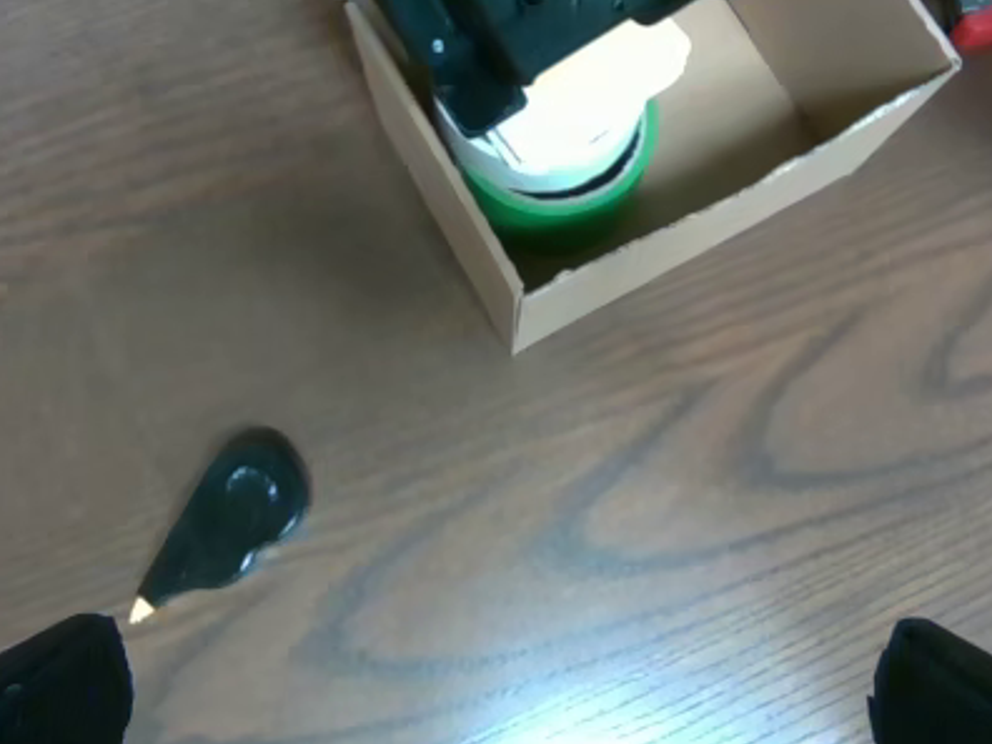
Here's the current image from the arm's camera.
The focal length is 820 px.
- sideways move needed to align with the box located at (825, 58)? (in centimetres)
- right by 15.0 centimetres
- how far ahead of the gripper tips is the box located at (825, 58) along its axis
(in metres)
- ~0.321 metres
